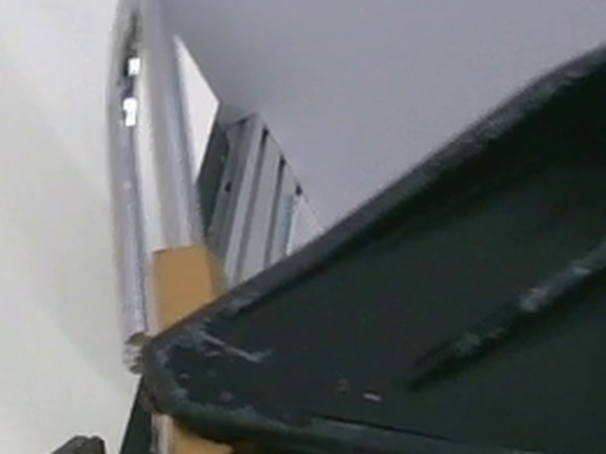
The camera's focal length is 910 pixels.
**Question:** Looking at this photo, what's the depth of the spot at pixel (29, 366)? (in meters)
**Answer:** around 0.361 m

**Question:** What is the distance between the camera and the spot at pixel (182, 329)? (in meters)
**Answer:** around 0.125 m

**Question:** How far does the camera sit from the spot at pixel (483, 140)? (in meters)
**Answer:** around 0.127 m

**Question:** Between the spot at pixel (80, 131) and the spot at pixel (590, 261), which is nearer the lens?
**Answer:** the spot at pixel (590, 261)

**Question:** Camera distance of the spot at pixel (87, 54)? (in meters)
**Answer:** around 0.511 m

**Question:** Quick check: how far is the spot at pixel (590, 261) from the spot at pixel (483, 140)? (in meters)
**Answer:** around 0.022 m

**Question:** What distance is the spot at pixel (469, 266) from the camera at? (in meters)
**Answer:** around 0.127 m

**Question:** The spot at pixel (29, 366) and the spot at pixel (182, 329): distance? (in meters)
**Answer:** around 0.258 m

